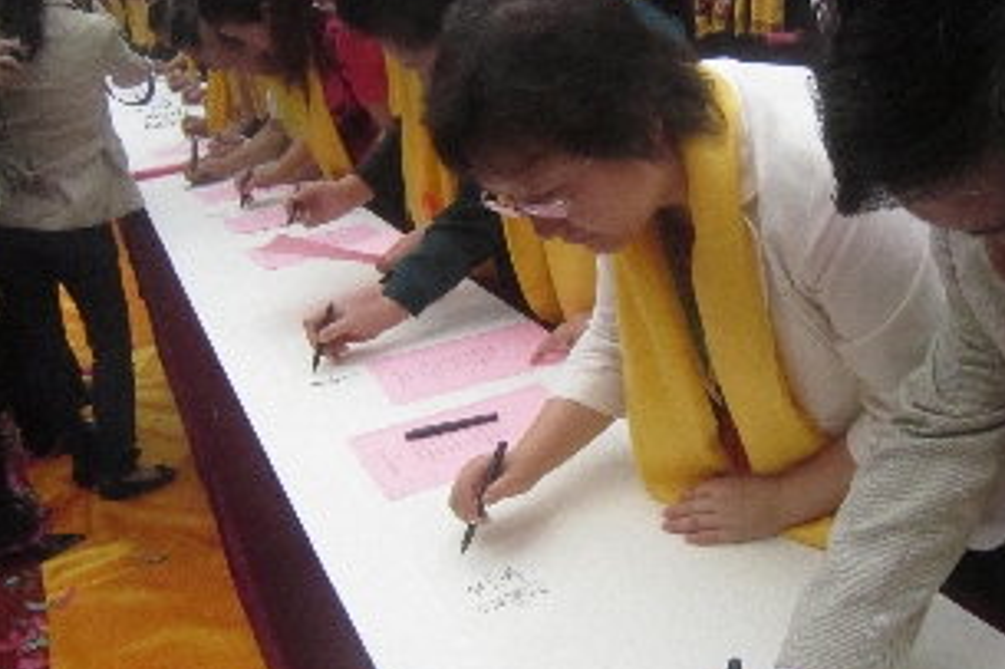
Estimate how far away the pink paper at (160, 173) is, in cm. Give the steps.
Opposite edges: (134, 176), (187, 166)
Real size ≈ 15.0 cm
Apparent size = √((187 − 134)² + (176 − 166)²) = 54 px
Focal length ≈ 1130 px
Depth = focal length × real size ÷ apparent size = 1130 × 15.0 ÷ 54 = 313.9 cm
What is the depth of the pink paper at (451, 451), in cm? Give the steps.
Opposite edges: (352, 451), (547, 394)
Real size ≈ 22.2 cm
Apparent size = √((547 − 352)² + (451 − 394)²) = 203 px
Depth = focal length × real size ÷ apparent size = 1130 × 22.2 ÷ 203 = 123.6 cm
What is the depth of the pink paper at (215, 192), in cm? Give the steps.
Opposite edges: (186, 192), (235, 183)
Real size ≈ 12.0 cm
Apparent size = √((235 − 186)² + (192 − 183)²) = 50 px
Depth = focal length × real size ÷ apparent size = 1130 × 12.0 ÷ 50 = 271.2 cm
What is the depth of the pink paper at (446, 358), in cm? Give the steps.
Opposite edges: (375, 377), (544, 335)
Real size ≈ 23.2 cm
Apparent size = √((544 − 375)² + (377 − 335)²) = 174 px
Depth = focal length × real size ÷ apparent size = 1130 × 23.2 ÷ 174 = 150.7 cm
